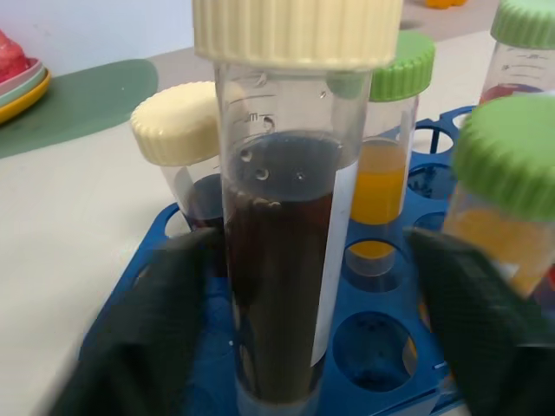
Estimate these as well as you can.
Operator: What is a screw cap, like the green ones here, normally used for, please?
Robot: It is normally used to seal a container so that its contents don't spill.
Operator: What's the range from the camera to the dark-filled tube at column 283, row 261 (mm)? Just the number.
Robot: 73
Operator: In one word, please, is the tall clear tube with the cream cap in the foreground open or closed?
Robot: Closed
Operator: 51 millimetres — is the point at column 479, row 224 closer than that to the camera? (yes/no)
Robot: no
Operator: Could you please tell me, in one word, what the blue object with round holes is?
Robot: Rack
